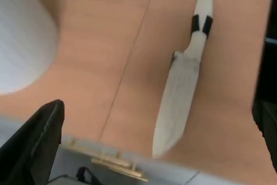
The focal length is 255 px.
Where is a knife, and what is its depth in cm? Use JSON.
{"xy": [182, 89], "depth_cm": 36.4}
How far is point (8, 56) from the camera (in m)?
0.335
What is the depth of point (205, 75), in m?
0.385
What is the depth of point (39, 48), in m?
0.376
